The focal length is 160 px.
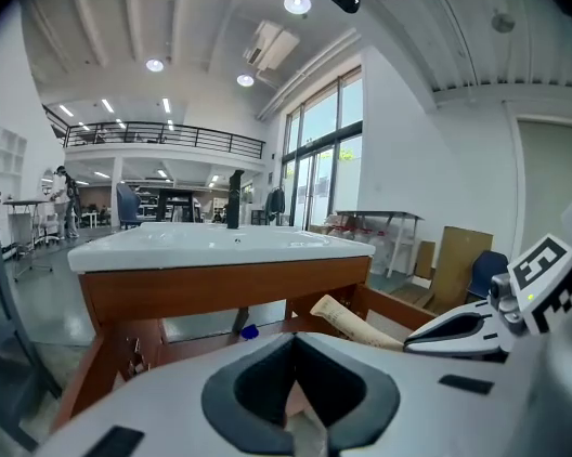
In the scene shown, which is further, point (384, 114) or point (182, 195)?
point (384, 114)

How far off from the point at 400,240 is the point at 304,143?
13.638 ft

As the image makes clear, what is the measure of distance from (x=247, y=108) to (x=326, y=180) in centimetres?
480.8

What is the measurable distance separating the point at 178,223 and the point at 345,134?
12.706ft

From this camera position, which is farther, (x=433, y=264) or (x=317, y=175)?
(x=317, y=175)

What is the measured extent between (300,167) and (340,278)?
494.6 cm

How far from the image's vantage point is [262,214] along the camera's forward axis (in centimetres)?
610.7

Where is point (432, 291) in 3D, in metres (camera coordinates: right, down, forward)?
(1.794, 0.718, 1.487)

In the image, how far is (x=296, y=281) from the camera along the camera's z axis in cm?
28.0

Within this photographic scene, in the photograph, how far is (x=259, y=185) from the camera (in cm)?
655.6

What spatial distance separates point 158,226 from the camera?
444 millimetres

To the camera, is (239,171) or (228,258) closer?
(228,258)

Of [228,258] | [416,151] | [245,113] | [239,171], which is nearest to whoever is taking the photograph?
[228,258]

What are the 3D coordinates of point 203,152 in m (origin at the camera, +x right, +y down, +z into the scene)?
(-2.854, -2.714, 5.219)

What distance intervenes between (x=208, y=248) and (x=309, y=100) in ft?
19.894

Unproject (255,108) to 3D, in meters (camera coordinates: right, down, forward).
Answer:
(-1.244, -4.890, 5.978)

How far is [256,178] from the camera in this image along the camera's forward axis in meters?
6.888

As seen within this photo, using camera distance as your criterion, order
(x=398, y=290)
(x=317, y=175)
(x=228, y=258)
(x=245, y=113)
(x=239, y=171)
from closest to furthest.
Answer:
(x=228, y=258), (x=239, y=171), (x=398, y=290), (x=317, y=175), (x=245, y=113)

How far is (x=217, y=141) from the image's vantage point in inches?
220.70

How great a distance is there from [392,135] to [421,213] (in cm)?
132.2

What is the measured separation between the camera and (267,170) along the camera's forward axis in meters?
6.109

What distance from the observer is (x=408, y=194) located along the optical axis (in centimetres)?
200.9

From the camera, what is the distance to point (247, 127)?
6.058m
